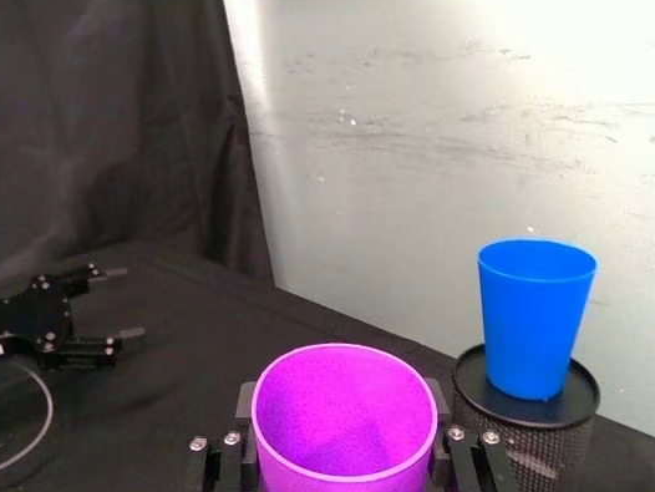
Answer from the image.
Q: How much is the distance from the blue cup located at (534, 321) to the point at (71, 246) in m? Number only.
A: 0.776
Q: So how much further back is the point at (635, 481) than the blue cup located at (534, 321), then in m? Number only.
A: 0.083
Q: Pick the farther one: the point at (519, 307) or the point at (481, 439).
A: point at (519, 307)
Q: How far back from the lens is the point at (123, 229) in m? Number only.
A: 0.859
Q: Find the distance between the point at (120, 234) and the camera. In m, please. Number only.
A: 0.857
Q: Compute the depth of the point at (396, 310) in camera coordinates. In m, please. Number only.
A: 0.950
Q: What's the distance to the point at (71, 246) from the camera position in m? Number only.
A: 0.817
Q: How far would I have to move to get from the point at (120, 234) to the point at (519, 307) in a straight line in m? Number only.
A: 0.756
